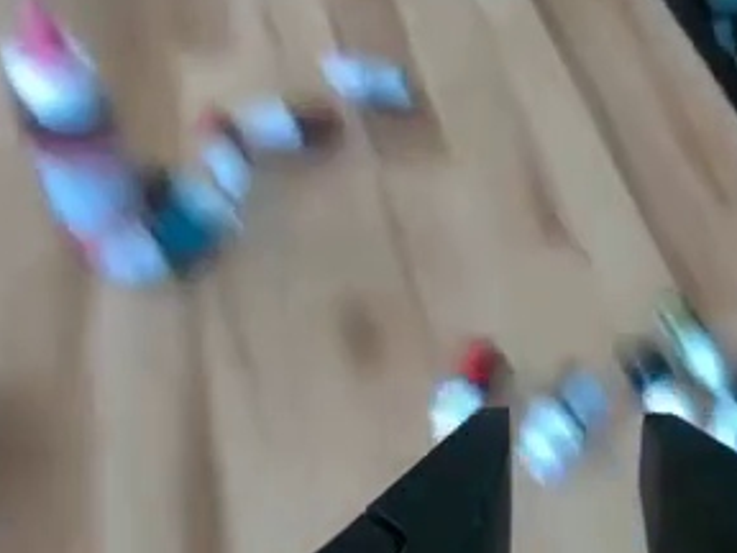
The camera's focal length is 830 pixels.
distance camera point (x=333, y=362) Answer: Approximately 36.5 cm
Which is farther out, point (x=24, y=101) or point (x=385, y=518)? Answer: Point (x=24, y=101)
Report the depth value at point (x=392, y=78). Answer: Approximately 46.0 cm
